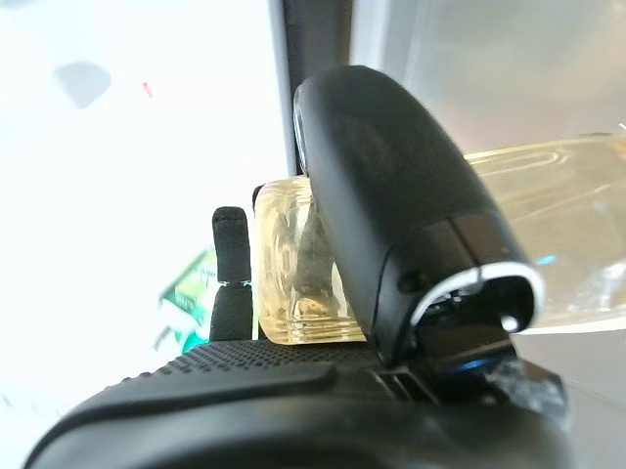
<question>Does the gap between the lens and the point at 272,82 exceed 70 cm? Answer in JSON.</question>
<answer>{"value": false}</answer>
